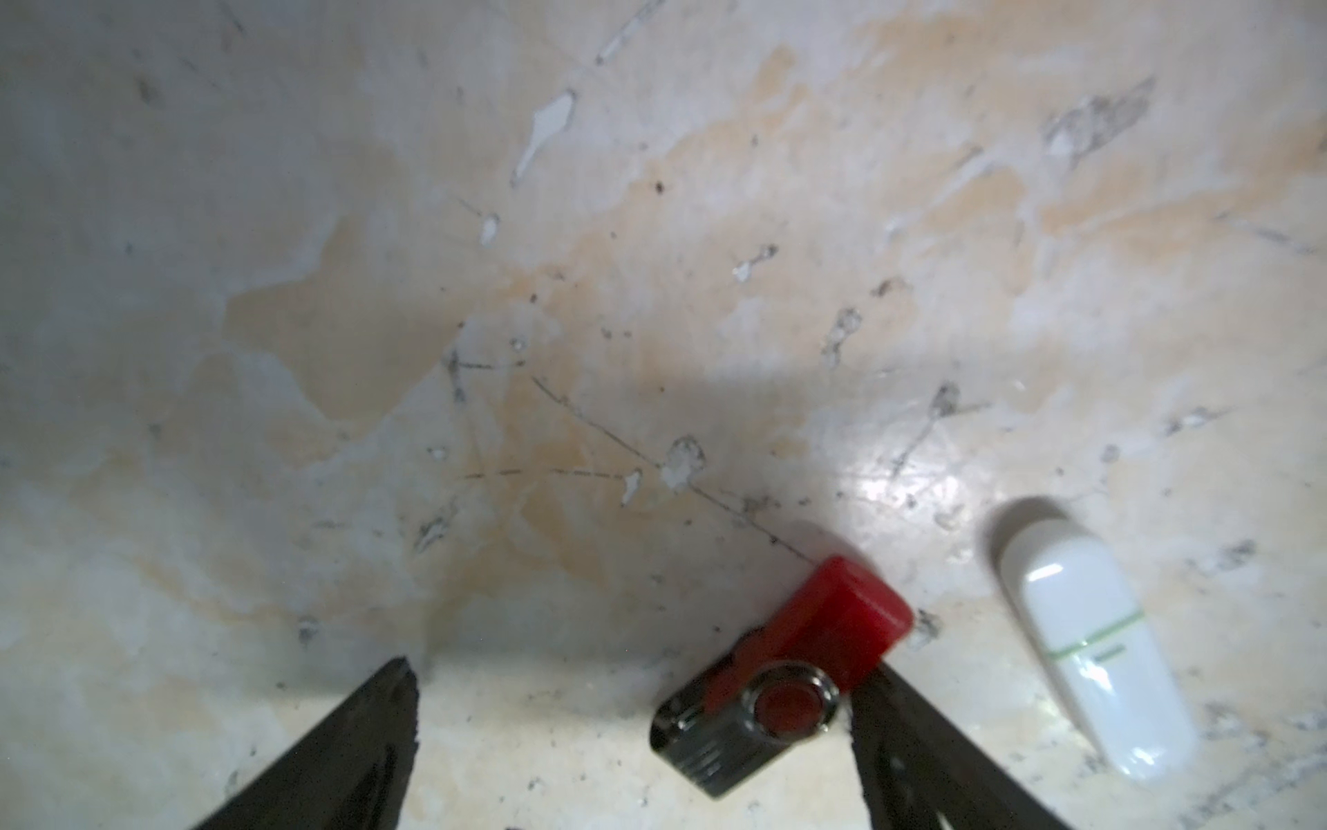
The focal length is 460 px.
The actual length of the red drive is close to 5 cm.
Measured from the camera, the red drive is 8 cm away.
